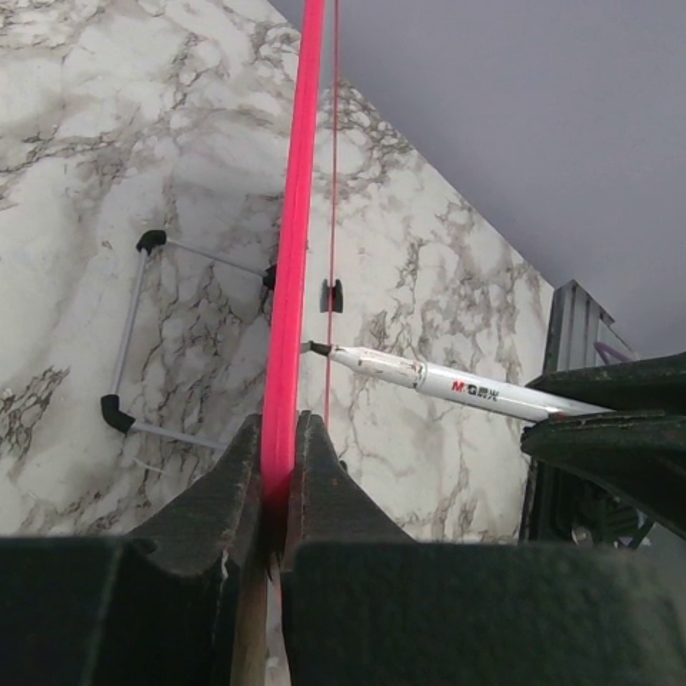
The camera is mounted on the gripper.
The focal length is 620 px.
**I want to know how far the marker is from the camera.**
That's 18.6cm.

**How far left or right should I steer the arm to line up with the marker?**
It comes to 4.8cm to the right.

